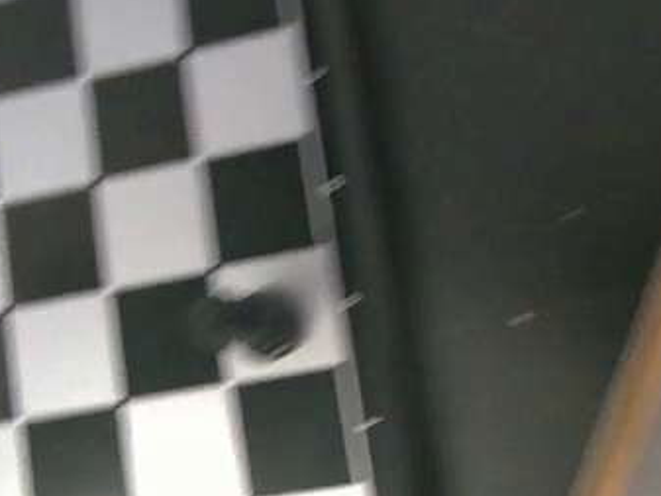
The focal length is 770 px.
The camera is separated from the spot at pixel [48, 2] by 24 centimeters.
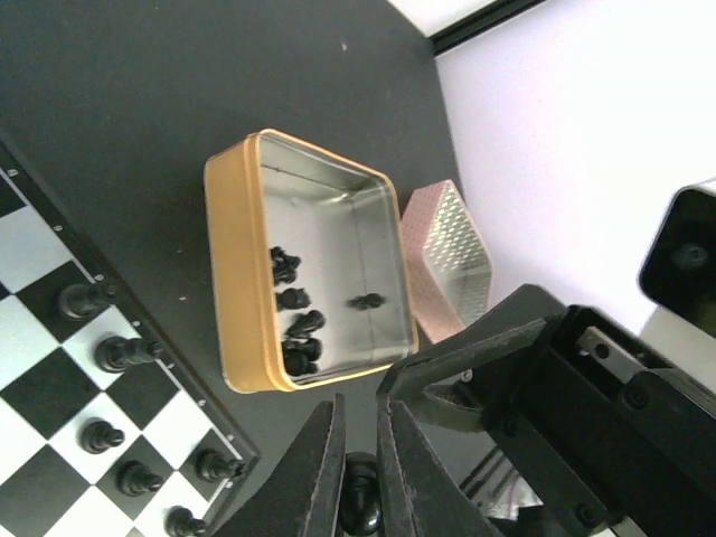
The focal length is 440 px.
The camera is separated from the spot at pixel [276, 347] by 27 centimeters.
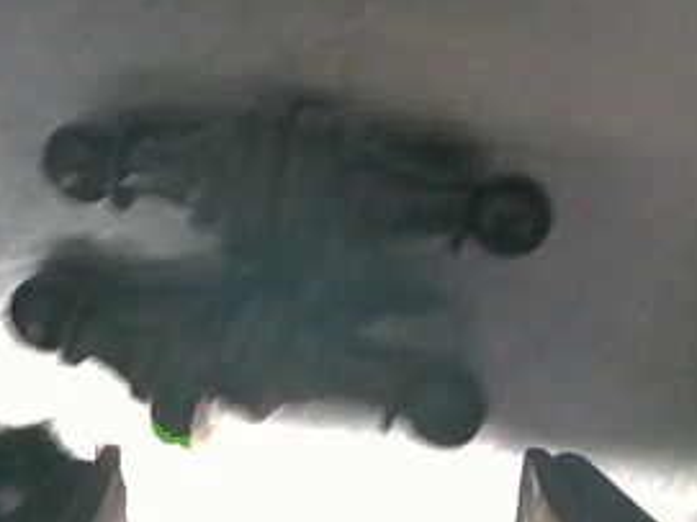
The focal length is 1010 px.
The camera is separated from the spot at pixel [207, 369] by 10 centimeters.
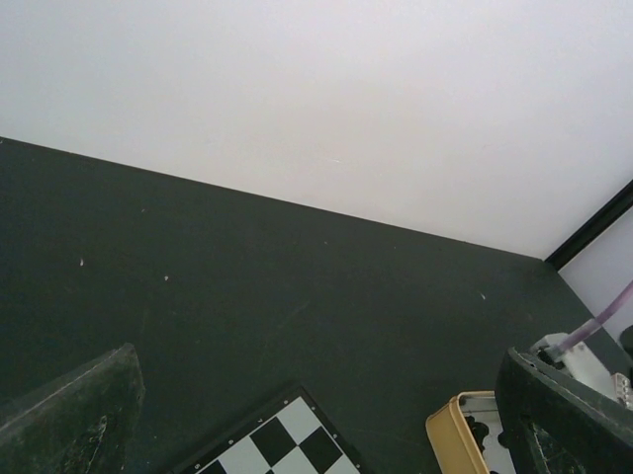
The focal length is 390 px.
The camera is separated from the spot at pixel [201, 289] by 44 centimeters.
